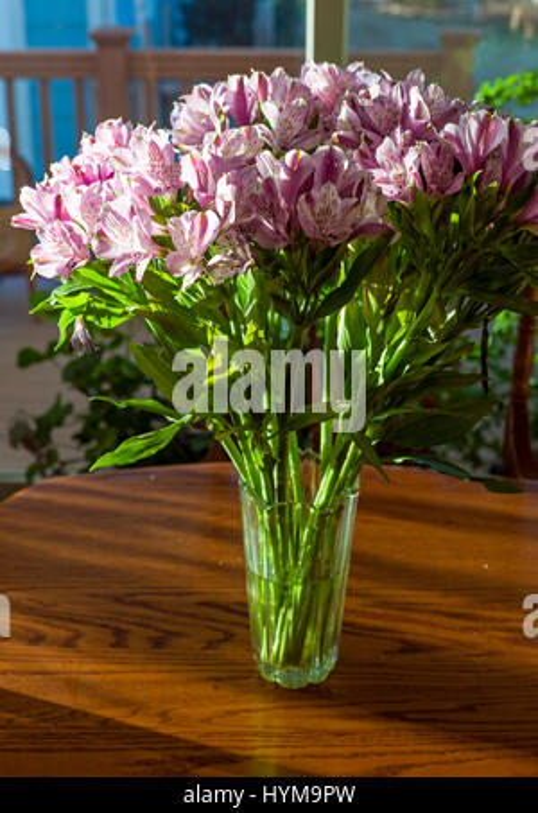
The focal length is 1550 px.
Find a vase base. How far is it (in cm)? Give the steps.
Location: (296, 673)
Edges: (262, 675), (330, 672)
Span in pixels = √((330 - 262)² + (675 - 672)²) = 68 px
True span ≈ 7.1 cm
Depth = focal length · true span / span in pixels = 1550 · 7.1 / 68 = 161.8 cm
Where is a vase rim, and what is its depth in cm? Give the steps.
Location: (303, 501)
Edges: (241, 492), (357, 498)
Span in pixels = √((357 - 241)² + (498 - 492)²) = 116 px
True span ≈ 11.7 cm
Depth = focal length · true span / span in pixels = 1550 · 11.7 / 116 = 156.3 cm
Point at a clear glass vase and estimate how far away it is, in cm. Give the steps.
Location: (296, 582)
Edges: (293, 688), (307, 467)
Span in pixels = √((307 - 293)² + (688 - 467)²) = 221 px
True span ≈ 22.4 cm
Depth = focal length · true span / span in pixels = 1550 · 22.4 / 221 = 157.1 cm
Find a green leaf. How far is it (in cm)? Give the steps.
Location: (459, 472)
Edges: (390, 458), (520, 490)
Span in pixels = √((520 - 390)² + (490 - 458)²) = 134 px
True span ≈ 13.0 cm
Depth = focal length · true span / span in pixels = 1550 · 13.0 / 134 = 150.4 cm
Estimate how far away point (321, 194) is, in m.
1.325
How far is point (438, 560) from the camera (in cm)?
188.8
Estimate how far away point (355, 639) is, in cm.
170.6
